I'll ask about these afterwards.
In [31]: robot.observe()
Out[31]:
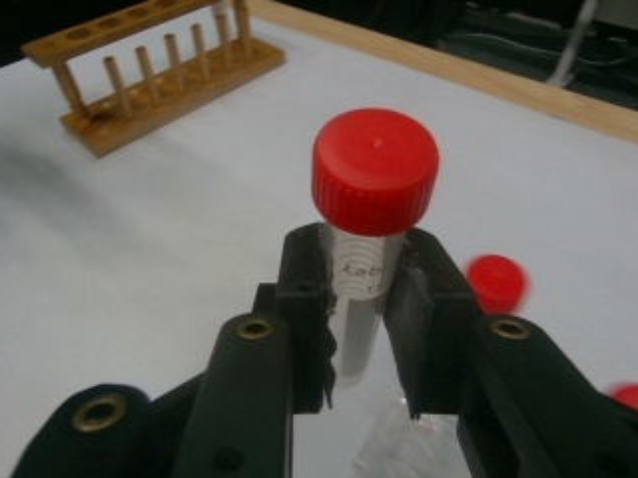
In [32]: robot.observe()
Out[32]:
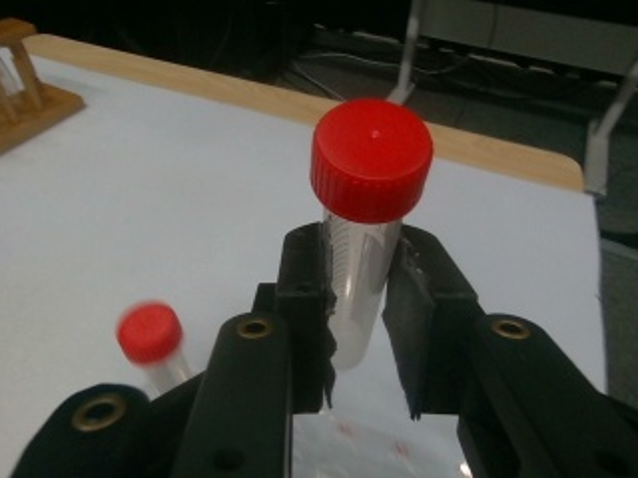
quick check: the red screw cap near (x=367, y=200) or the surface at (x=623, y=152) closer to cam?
The red screw cap near (x=367, y=200) is nearer the lens.
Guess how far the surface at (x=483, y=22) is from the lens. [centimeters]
152.6 centimetres from the camera.
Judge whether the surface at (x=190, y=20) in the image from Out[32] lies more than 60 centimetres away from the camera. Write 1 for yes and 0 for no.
1
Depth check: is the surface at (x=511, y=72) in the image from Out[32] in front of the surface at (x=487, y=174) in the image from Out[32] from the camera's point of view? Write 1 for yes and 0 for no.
0
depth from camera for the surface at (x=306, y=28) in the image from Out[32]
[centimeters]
Around 195.0 centimetres.
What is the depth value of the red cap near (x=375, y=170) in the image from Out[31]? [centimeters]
Roughly 6.2 centimetres.
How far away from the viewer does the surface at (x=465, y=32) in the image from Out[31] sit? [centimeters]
191.6 centimetres from the camera.
